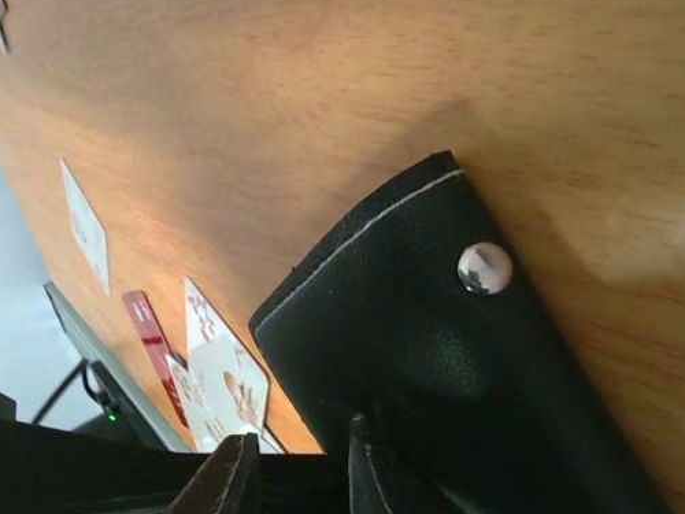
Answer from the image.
sideways offset of the card seen at 151,336 from fingertips - 8.4 centimetres left.
fingertip plane to the card seen at 151,336 - 17.6 centimetres.
